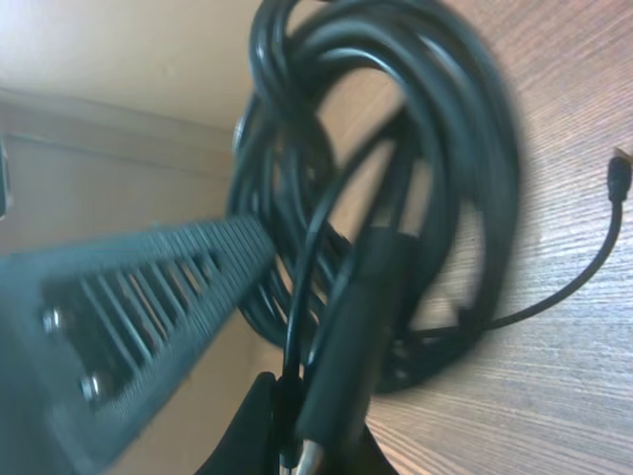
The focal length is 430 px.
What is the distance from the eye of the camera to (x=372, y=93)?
0.473 metres

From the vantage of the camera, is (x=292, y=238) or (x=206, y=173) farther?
(x=206, y=173)

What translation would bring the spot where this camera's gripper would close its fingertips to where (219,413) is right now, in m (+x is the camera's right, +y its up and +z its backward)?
(-0.189, -0.313, -0.742)

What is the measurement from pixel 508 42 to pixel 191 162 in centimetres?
74.7

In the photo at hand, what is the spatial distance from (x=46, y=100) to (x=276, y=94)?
3.035 feet

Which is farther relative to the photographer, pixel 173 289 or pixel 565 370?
pixel 565 370

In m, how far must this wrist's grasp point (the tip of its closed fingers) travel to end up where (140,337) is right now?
0.049

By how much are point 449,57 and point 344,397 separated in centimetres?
7.9

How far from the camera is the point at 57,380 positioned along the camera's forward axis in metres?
0.107

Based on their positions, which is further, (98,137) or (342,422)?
(98,137)

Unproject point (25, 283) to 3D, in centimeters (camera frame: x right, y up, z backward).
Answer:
(-7.6, -1.2, -10.8)

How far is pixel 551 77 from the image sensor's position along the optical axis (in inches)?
9.55

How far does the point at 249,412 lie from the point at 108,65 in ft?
2.700

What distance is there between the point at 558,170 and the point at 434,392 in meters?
0.167

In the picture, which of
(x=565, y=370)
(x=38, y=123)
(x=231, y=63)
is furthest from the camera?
(x=38, y=123)

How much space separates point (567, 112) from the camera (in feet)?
0.751

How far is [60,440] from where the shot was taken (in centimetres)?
10.5

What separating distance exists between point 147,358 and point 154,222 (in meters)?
0.813

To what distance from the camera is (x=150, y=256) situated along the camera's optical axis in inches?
4.56

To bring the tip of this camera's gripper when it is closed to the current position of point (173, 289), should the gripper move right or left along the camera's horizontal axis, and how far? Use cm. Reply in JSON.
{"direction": "left", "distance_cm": 3.6}

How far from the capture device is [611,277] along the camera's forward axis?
0.195m

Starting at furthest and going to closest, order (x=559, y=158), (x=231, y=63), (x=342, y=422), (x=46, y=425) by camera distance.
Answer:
(x=231, y=63) → (x=559, y=158) → (x=46, y=425) → (x=342, y=422)

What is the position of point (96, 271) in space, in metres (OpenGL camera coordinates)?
(-0.059, -0.009, -0.112)

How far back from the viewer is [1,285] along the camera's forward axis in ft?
0.349

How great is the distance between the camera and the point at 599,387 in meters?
0.193

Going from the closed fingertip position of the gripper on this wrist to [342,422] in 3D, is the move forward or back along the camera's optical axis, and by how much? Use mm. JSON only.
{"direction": "back", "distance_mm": 28}

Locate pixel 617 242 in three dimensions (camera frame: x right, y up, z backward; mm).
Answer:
(135, -2, -195)
